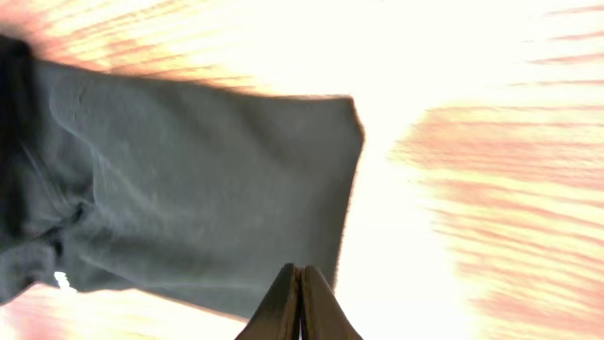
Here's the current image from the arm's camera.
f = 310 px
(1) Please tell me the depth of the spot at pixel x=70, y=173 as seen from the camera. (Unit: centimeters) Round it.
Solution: 27cm
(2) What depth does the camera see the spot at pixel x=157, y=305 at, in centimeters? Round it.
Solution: 29cm
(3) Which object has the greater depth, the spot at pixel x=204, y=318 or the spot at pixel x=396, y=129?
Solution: the spot at pixel x=204, y=318
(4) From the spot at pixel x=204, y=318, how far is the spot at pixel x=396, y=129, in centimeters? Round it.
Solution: 23cm
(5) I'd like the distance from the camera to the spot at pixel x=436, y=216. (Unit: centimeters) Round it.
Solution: 17cm
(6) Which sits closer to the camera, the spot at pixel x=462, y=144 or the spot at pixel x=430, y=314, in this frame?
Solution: the spot at pixel x=462, y=144
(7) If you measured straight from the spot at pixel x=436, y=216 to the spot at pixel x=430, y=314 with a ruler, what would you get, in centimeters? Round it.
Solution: 7cm
